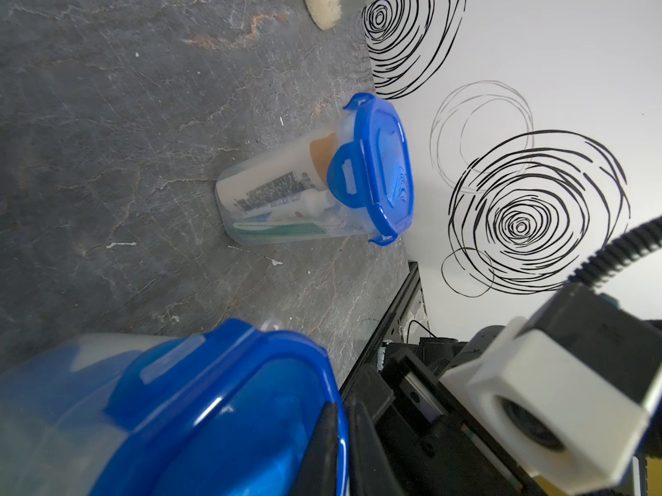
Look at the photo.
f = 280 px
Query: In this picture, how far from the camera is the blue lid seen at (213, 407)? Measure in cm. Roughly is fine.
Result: It's roughly 6 cm from the lens.
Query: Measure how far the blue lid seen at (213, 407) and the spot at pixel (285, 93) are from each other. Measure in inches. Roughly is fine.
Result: Straight line: 13 in.
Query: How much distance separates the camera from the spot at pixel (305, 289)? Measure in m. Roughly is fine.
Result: The depth is 0.33 m.
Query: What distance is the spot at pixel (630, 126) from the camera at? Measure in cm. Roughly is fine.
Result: The depth is 45 cm.
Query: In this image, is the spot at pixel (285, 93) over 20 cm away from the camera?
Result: Yes
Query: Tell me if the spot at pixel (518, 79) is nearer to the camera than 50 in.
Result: Yes
